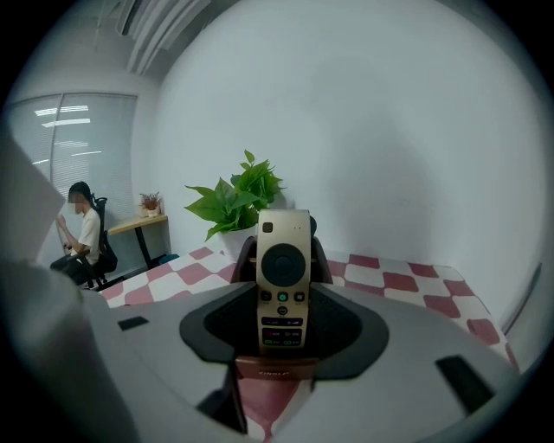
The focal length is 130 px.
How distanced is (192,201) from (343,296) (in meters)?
0.906

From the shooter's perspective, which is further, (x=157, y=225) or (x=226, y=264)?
(x=157, y=225)

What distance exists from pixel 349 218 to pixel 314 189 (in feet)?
0.430

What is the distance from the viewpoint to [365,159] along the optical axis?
28.5 centimetres

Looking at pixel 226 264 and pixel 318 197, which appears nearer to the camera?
pixel 226 264

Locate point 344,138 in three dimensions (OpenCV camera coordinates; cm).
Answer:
(17.5, -22.3, 29.4)

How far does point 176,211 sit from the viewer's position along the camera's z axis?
0.927 meters

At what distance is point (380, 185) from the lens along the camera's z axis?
0.929 ft

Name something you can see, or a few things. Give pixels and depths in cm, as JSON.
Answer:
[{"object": "remote control", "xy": [283, 260], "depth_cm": 10.7}]

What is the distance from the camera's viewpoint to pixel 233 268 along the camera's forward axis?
311mm

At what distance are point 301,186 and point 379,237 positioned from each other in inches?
10.71

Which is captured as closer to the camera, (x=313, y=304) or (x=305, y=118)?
(x=313, y=304)

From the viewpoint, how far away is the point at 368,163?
284 millimetres

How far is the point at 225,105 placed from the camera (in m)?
0.450

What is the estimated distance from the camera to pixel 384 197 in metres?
0.284

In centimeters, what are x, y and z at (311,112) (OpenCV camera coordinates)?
(9.3, -31.8, 31.4)

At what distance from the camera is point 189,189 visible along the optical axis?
0.736 metres

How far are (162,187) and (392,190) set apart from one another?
1.646m
